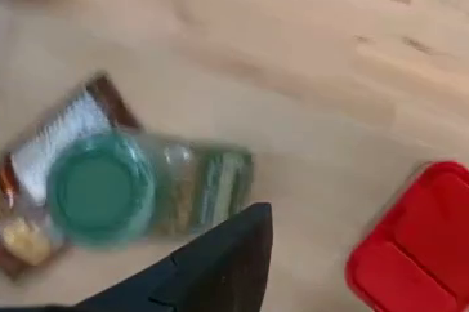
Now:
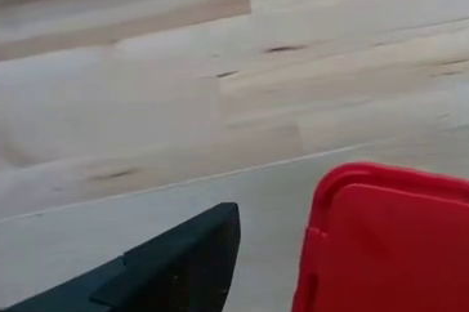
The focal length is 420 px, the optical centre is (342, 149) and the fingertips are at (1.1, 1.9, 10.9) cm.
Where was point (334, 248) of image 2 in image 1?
[424, 201]
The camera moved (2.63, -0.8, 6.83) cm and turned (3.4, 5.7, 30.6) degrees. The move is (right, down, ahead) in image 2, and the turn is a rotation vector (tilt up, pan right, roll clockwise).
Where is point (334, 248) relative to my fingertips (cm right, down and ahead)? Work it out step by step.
Match in image 1: (424, 201)
Lens distortion: small
Corrected for the turn = (424, 201) rotated by (-3.4, -5.7, -30.6) degrees = (405, 186)
Disparity in x = 405 - 334 = 71 px
Pixels from centre = 405 - 342 = 63 px
Depth = (focal length * move right - pixels from centre * move ahead) / disparity = (420 * 2.63 - 63 * 6.83) / 71 = (1104.6 - 430.29) / 71 = 674.31 / 71 = 9.5 cm
Right of the camera = (x - centre x) * depth / focal length = (334 - 342) * 9.5 / 420 = -0.2 cm
Down from the camera = (y - centre y) * depth / focal length = (248 - 149) * 9.5 / 420 = 2.2 cm
From the fingertips = (right, down, depth) - fingertips = (-0.2, 2.2, 9.5) - (1.1, 1.9, 10.9) = (-1.3, 0.3, -1.4) cm
Is that point where the fingertips would close? yes
